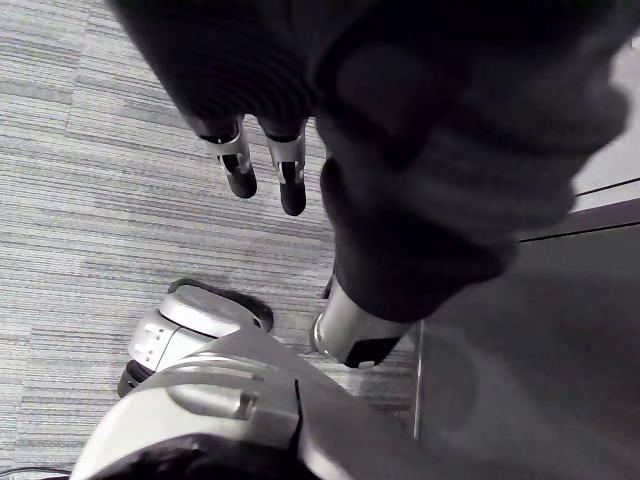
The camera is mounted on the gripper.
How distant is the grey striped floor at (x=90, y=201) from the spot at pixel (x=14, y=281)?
6.6 in

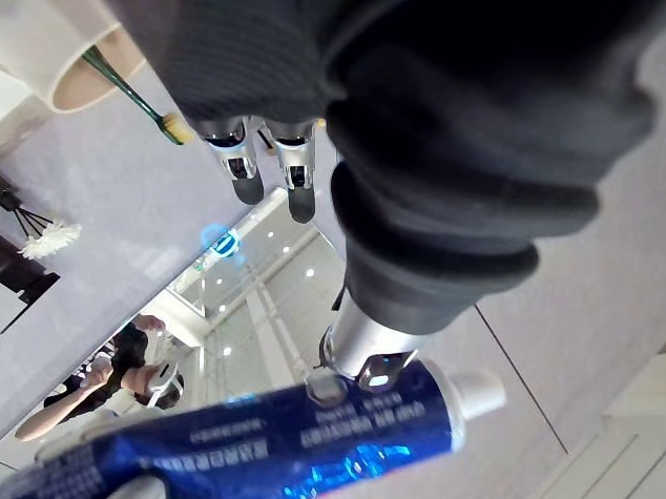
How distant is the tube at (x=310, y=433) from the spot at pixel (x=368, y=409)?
1.0 in

